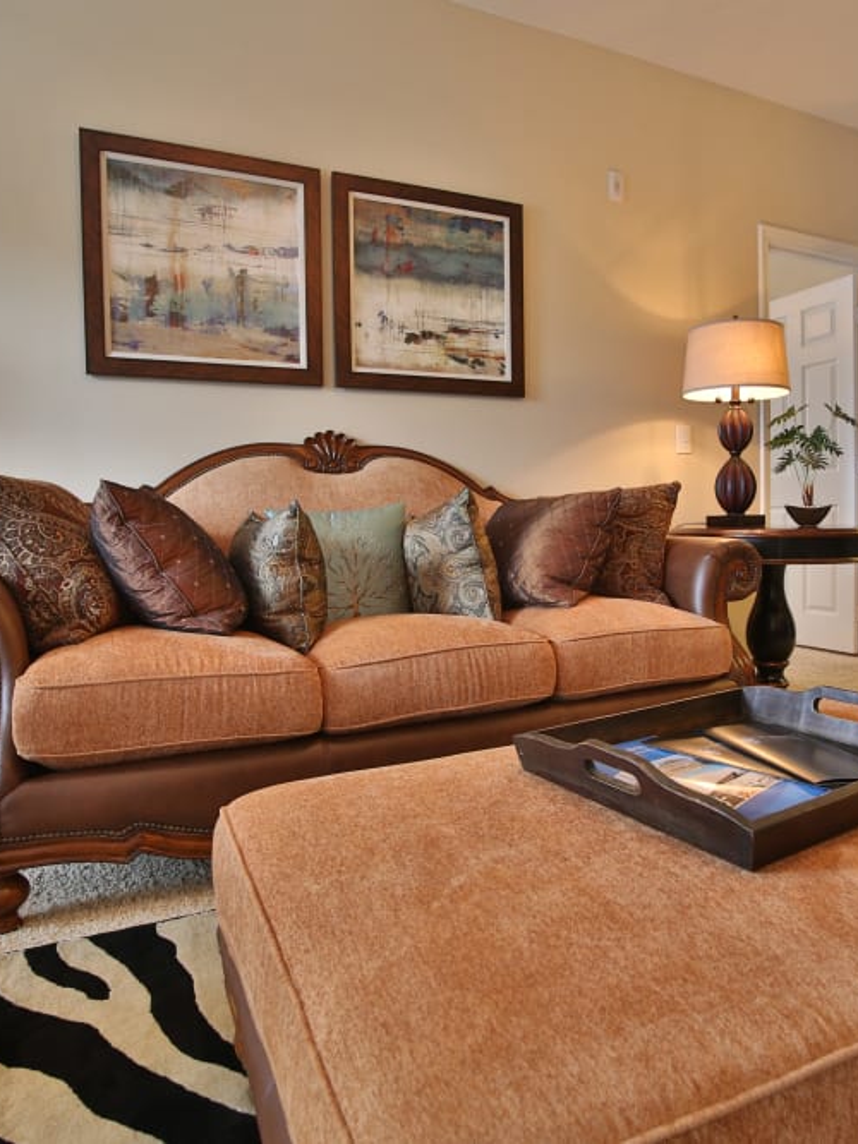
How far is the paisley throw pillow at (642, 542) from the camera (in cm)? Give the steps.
Edges: (646, 485), (633, 599)
True size ~ 35.0 cm
Size in pixels = sqrt((646 - 633)**2 + (599 - 485)**2) = 115 px
Focal length ~ 780 px
Depth = focal length * true size / size in pixels = 780 * 35.0 / 115 = 237.4 cm
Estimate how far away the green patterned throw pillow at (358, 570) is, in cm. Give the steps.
Edges: (355, 509), (370, 616)
True size ~ 30.2 cm
Size in pixels = sqrt((370 - 355)**2 + (616 - 509)**2) = 108 px
Depth = focal length * true size / size in pixels = 780 * 30.2 / 108 = 218.1 cm
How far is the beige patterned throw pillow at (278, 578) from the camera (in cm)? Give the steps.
Edges: (263, 511), (305, 653)
True size ~ 35.5 cm
Size in pixels = sqrt((305 - 263)**2 + (653 - 511)**2) = 148 px
Depth = focal length * true size / size in pixels = 780 * 35.5 / 148 = 187.1 cm
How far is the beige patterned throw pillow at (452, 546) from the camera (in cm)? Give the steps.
Edges: (466, 489), (466, 617)
True size ~ 35.8 cm
Size in pixels = 617 - 489 = 128 px
Depth = focal length * true size / size in pixels = 780 * 35.8 / 128 = 218.2 cm
